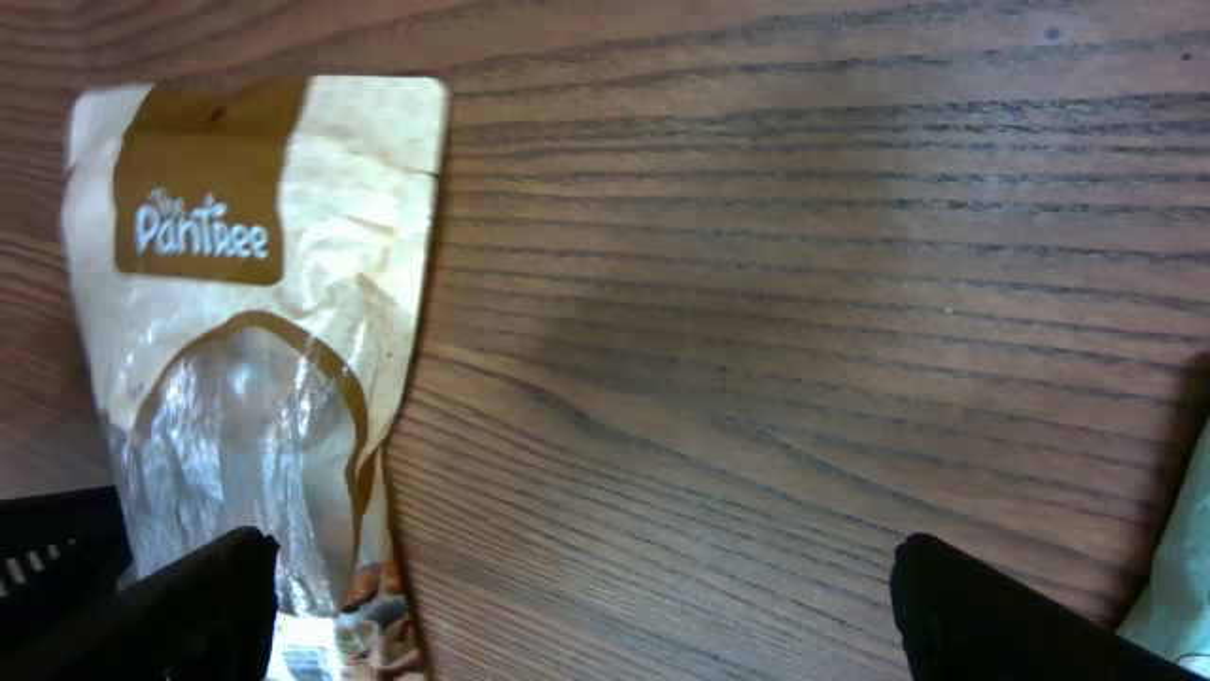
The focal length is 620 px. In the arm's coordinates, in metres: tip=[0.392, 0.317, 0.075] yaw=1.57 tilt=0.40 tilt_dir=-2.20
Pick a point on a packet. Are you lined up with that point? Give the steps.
Packet: pixel (250, 197)
Going straight down, the gripper lands at: (694, 409)
Offset right in the picture: about -0.128 m
Offset up in the picture: about 0.057 m
Picture right, in the arm's axes = (cos(yaw), sin(yaw)) = (cos(1.57), sin(1.57)) = (0.001, 1.000)
Picture up, in the arm's axes = (-sin(yaw), cos(yaw)) = (-1.000, 0.001)
Move = offset right * picture right + offset up * picture up = -0.128 * (0.001, 1.000) + 0.057 * (-1.000, 0.001) = (-0.057, -0.128) m
Goal = tip + move = (0.392, 0.317) + (-0.057, -0.128) = (0.335, 0.189) m
Distance to move = sqrt((-0.057)^2 + (-0.128)^2) = 0.140 m
Lined up (within 0.02 m)? 0.140 >= 0.02, so no
